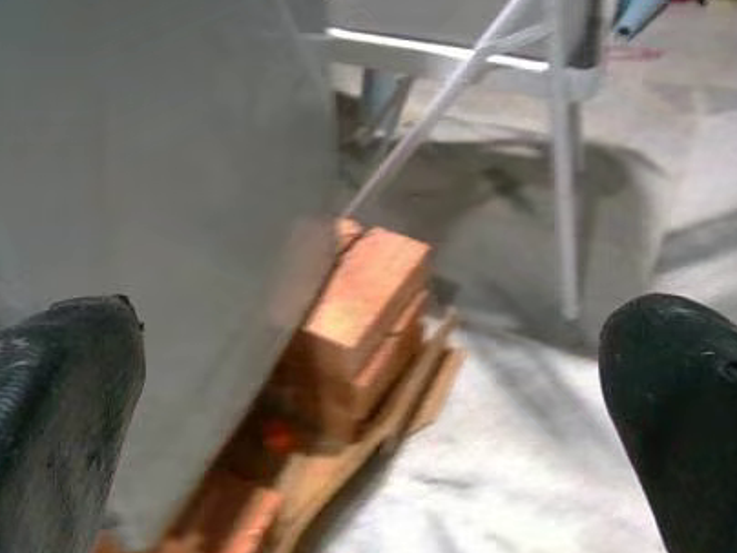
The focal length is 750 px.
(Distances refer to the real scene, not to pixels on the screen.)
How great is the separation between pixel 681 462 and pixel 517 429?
0.94 m

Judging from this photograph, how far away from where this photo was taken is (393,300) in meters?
0.91

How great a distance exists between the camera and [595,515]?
0.90 meters

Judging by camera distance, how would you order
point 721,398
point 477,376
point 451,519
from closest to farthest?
point 721,398 < point 451,519 < point 477,376

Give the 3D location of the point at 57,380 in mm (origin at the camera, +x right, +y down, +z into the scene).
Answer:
(-30, 10, 70)

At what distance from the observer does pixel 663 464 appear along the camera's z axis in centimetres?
8.8

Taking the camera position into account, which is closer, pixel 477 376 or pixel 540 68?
pixel 540 68

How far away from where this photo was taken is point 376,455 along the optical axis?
37.49 inches

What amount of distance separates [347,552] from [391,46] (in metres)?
0.61

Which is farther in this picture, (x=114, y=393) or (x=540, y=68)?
(x=540, y=68)

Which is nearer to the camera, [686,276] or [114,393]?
[114,393]

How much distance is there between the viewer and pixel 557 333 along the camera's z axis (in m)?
1.11

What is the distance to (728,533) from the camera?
0.248 ft

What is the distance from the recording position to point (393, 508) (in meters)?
0.90

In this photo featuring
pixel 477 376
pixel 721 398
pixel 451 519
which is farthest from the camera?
pixel 477 376

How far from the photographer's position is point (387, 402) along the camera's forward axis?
96.2 centimetres

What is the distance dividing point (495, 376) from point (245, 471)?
0.37 metres

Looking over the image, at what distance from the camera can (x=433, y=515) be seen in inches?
35.38

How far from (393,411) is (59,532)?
0.89m

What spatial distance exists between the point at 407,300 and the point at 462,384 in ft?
0.55

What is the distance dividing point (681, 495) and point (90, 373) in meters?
0.07

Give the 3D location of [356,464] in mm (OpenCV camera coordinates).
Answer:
(-15, 226, 886)

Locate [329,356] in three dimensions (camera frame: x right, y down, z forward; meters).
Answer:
(-0.047, 0.094, 0.864)
